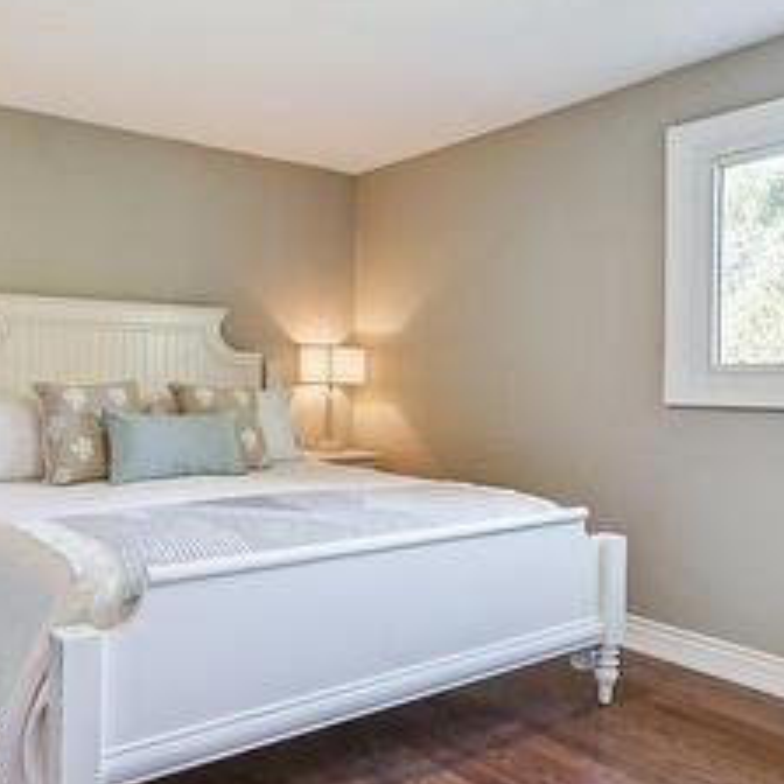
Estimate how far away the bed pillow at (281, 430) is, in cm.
386.7
